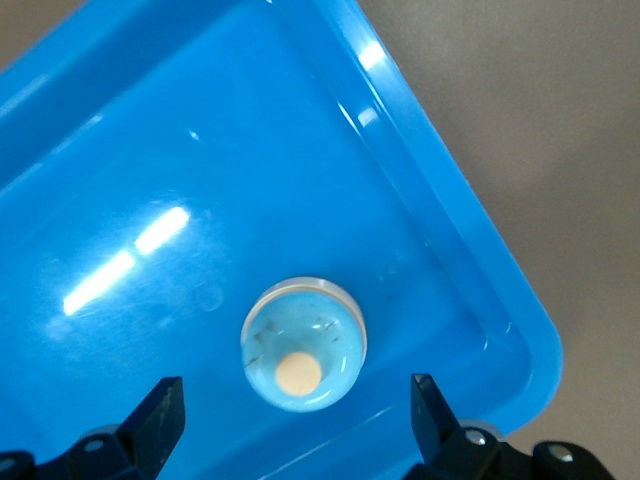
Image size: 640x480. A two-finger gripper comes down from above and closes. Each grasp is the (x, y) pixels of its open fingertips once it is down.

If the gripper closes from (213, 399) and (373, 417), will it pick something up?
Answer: No

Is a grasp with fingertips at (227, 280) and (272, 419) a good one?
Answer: No

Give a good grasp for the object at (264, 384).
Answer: [[223, 322], [388, 351]]

